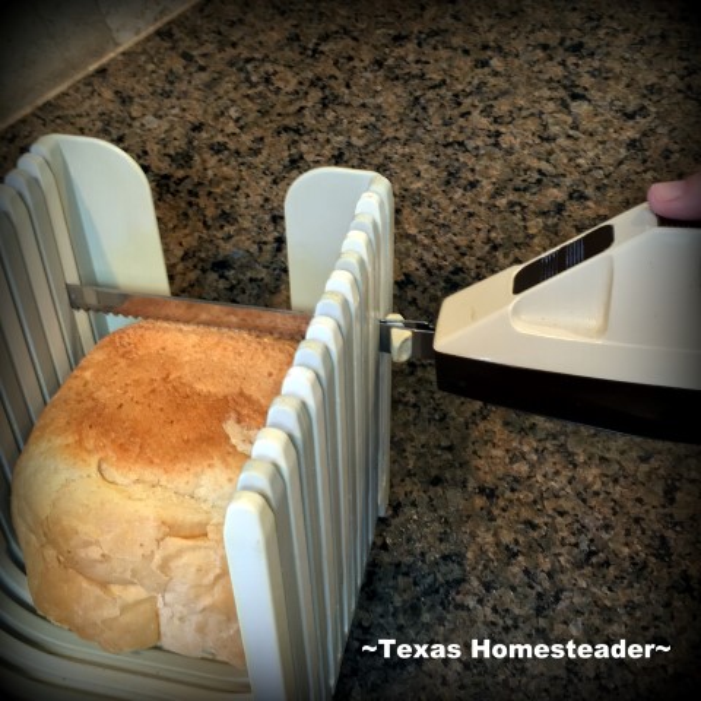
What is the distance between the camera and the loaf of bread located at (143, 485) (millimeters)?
Around 633 mm.
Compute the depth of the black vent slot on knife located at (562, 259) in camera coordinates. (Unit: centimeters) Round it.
Its depth is about 62 cm.
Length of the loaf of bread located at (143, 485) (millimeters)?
Probably 150 mm.
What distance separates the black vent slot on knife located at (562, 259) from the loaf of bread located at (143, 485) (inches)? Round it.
8 in
